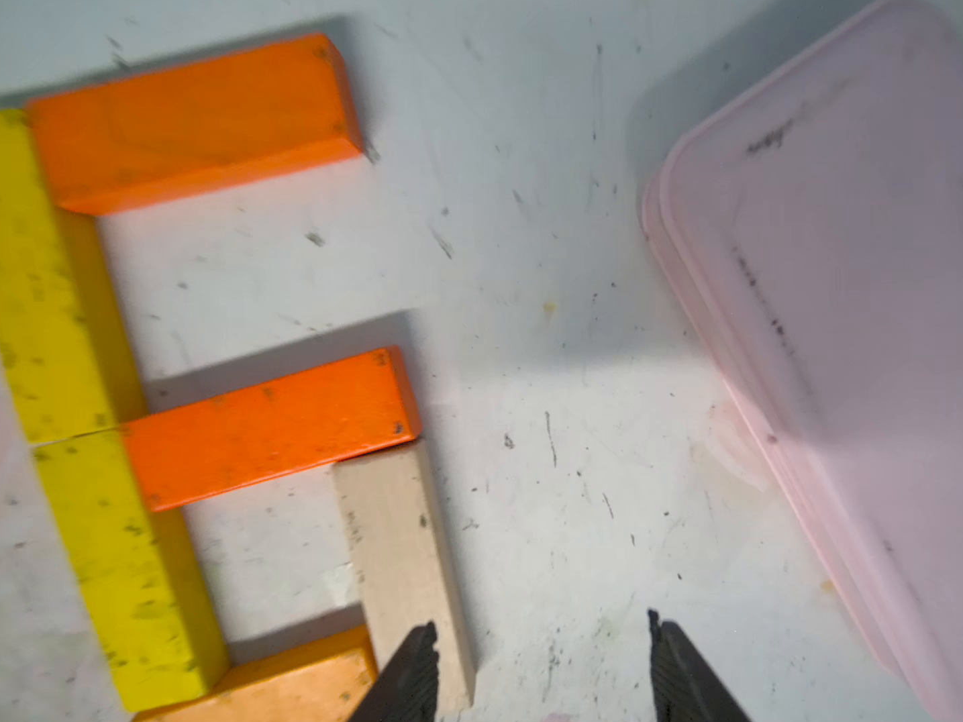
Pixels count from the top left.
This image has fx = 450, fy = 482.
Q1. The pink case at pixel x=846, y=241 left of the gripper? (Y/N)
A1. N.

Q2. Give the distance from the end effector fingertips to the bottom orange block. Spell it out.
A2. Twelve centimetres.

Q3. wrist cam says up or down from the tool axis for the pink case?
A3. Up.

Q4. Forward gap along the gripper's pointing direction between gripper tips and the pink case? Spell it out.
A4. Seven centimetres.

